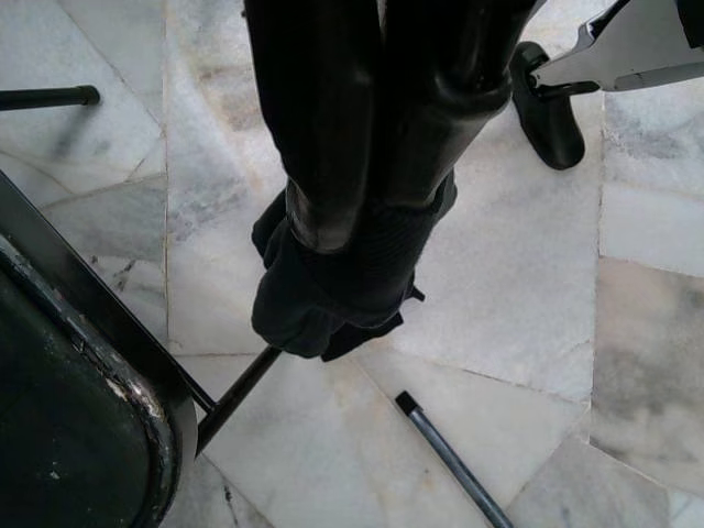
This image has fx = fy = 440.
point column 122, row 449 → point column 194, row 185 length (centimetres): 46.1
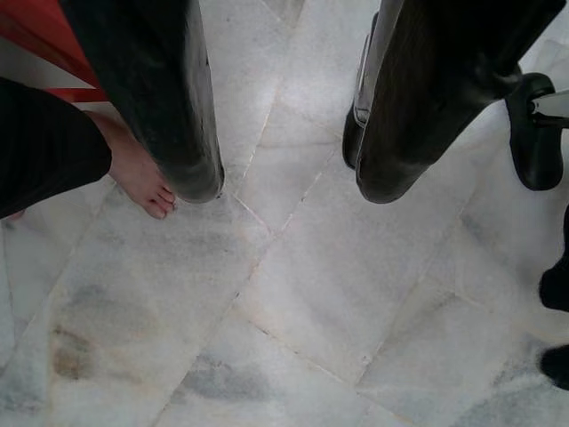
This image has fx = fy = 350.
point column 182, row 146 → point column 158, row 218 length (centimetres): 63.6
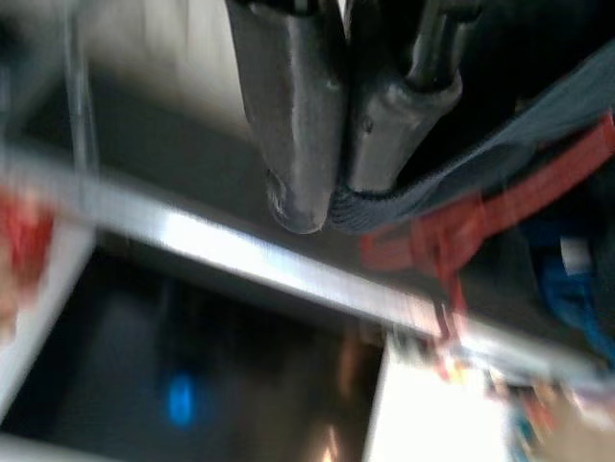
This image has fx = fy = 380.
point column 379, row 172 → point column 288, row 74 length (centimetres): 3.3
